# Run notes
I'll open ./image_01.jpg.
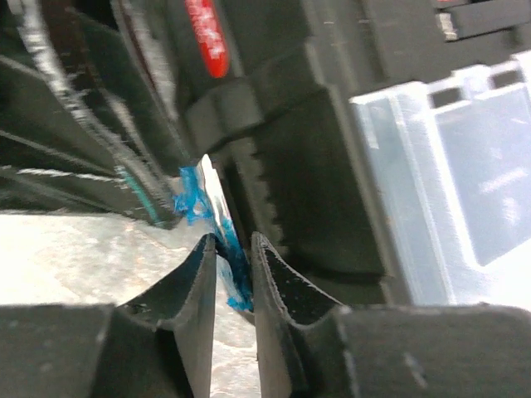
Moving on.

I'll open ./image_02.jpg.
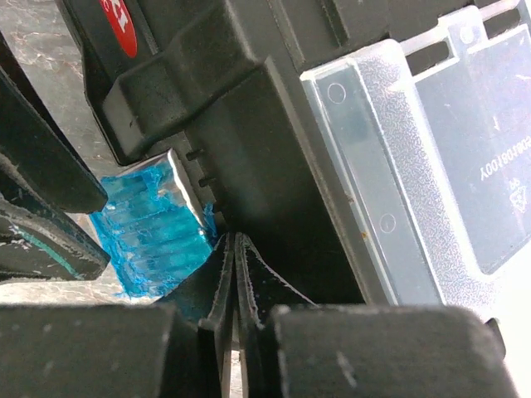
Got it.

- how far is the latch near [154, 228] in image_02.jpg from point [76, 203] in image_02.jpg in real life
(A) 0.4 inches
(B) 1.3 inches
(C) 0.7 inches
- B
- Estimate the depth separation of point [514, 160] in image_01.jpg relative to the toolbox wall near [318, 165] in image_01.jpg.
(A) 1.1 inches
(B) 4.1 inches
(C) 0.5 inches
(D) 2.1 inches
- A
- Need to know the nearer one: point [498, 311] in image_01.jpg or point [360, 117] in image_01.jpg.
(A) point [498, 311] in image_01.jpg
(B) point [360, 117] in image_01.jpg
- A
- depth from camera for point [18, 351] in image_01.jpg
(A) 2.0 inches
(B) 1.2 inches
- B
